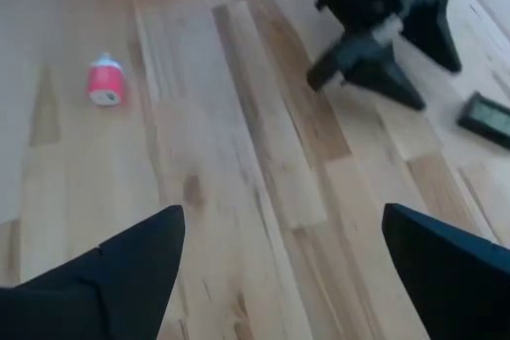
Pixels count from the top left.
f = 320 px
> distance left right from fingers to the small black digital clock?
Right by 8.5in.
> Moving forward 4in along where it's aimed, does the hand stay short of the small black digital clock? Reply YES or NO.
YES.
